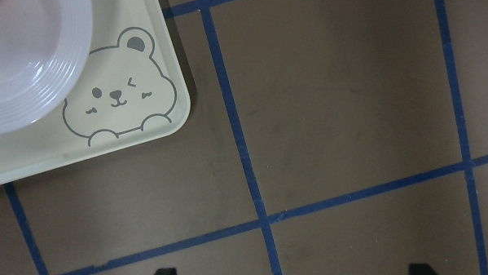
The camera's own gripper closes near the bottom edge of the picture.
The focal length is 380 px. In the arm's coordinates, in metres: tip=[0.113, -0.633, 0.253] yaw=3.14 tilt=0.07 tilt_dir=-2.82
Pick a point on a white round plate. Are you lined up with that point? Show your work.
White round plate: at (46, 11)
Going straight down, the gripper lands at: (258, 171)
Offset right in the picture ~ -0.200 m
Offset up in the picture ~ 0.166 m
Picture right, in the arm's axes = (cos(yaw), sin(yaw)) = (cos(3.14), sin(3.14)) = (-1.000, 0.002)
Picture up, in the arm's axes = (-sin(yaw), cos(yaw)) = (-0.002, -1.000)
Move = offset right * picture right + offset up * picture up = -0.200 * (-1.000, 0.002) + 0.166 * (-0.002, -1.000) = (0.200, -0.166) m
New position = tip + move = (0.113, -0.633) + (0.200, -0.166) = (0.313, -0.799) m
Length of the move = sqrt(0.200**2 + (-0.166)**2) = 0.260 m
Lined up (within 0.02 m)? 0.260 >= 0.02, so no
